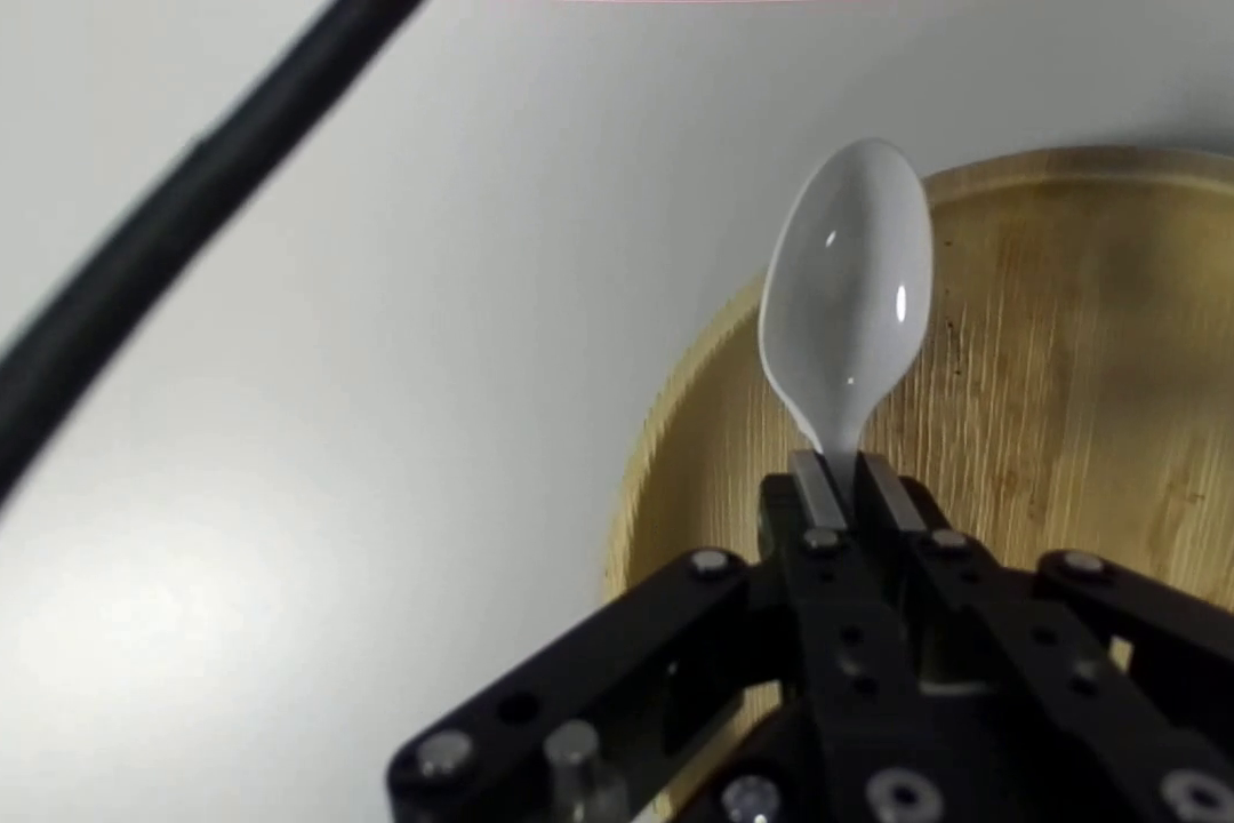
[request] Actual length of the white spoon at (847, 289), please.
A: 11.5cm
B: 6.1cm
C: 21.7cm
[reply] B
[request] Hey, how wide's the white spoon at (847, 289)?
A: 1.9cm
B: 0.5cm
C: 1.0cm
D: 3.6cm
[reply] D
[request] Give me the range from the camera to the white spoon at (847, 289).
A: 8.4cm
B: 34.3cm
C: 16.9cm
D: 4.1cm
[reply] C
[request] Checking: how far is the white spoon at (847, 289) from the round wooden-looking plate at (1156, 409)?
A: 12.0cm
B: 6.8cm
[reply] A
